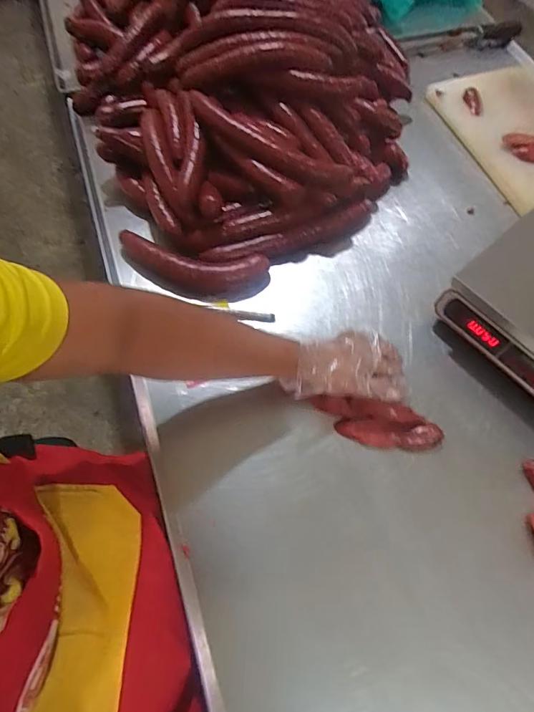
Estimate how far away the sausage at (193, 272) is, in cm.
73.0
